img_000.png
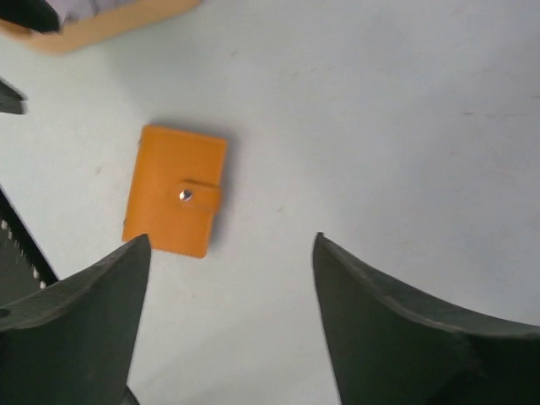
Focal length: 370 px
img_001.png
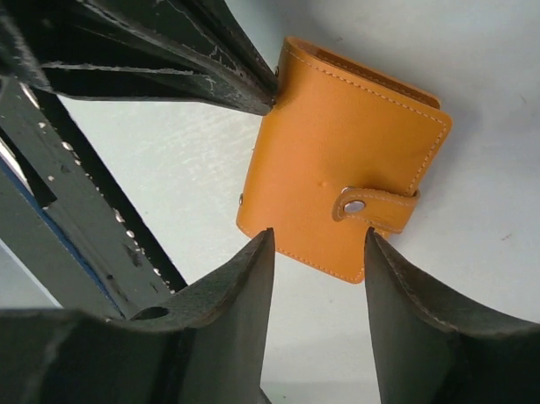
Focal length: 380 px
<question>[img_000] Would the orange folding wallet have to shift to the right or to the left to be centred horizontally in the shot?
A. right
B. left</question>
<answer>A.</answer>
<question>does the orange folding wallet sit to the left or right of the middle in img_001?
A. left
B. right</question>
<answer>B.</answer>
